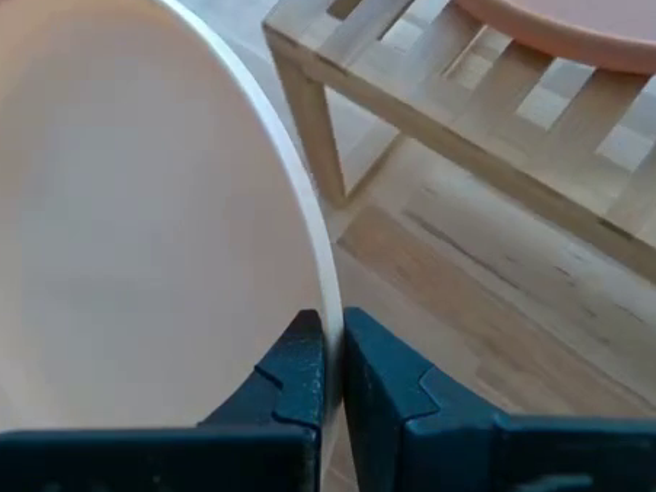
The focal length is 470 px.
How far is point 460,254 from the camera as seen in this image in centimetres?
31.6

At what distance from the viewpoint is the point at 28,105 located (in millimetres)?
149

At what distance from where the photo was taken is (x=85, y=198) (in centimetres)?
15.0

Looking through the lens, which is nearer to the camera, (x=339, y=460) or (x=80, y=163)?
(x=80, y=163)

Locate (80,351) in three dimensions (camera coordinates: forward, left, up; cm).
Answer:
(16.1, 8.9, -3.8)

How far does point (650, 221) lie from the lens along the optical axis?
0.141m

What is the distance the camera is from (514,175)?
153mm

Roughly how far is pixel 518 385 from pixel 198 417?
214 mm

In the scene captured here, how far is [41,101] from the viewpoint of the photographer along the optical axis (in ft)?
0.482

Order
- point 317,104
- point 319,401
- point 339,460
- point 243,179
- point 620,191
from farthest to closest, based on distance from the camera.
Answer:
point 339,460, point 317,104, point 620,191, point 243,179, point 319,401

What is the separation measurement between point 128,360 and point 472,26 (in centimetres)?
16.4

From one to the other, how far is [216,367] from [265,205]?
0.174ft

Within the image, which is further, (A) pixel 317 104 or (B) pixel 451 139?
(A) pixel 317 104

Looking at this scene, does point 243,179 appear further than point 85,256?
No

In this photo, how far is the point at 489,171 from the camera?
0.160m

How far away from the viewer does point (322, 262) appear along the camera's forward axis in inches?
3.85

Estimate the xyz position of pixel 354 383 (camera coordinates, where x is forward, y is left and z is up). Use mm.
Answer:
(85, -4, -25)

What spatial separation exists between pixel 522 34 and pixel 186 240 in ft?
0.397

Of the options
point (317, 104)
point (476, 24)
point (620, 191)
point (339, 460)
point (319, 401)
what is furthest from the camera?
point (339, 460)

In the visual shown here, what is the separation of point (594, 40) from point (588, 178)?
0.129 ft

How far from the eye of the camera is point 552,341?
0.965 ft

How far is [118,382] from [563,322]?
0.256 meters

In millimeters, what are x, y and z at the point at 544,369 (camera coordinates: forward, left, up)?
(290, -127, -73)
